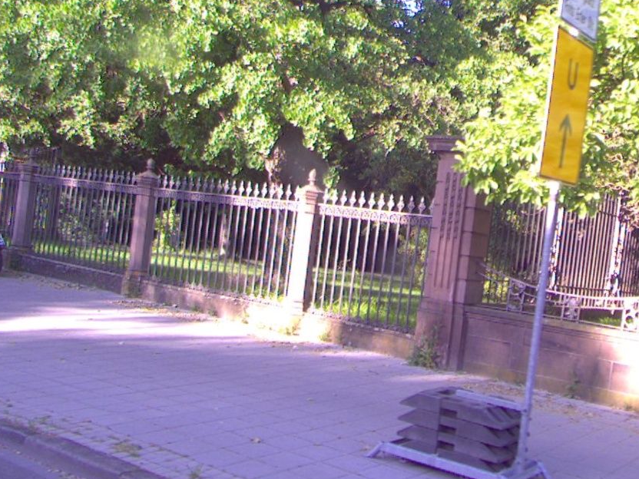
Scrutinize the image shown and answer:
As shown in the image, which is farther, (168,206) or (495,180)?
(168,206)

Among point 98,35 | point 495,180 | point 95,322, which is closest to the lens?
point 495,180

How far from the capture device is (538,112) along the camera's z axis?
6.47 meters

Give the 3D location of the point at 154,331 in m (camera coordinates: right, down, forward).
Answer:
(-2.06, 1.16, 10.50)

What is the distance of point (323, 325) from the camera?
10.5 meters

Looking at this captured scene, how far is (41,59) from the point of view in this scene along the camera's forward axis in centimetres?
1497

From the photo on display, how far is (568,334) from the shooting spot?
7.95 m

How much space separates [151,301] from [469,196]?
6.20 m

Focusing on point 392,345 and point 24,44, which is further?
point 24,44

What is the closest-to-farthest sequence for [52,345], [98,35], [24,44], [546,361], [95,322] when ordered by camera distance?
[546,361]
[52,345]
[95,322]
[98,35]
[24,44]

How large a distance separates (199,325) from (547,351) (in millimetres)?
5117

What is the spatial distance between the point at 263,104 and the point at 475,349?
503 cm

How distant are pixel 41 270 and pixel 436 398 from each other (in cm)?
1010

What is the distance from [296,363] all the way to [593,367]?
3.35 meters

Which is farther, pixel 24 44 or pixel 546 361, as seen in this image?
pixel 24 44

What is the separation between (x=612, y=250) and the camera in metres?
12.8

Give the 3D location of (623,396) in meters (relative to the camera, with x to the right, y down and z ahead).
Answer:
(3.18, 1.60, 7.48)

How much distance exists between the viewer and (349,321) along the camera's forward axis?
1029cm

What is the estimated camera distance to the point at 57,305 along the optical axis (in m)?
12.2

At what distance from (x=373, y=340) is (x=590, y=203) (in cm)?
389

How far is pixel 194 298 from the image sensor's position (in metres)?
12.4

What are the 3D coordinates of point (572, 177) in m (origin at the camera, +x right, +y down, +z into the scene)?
(1.69, -0.41, 4.89)

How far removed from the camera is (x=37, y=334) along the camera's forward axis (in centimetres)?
985
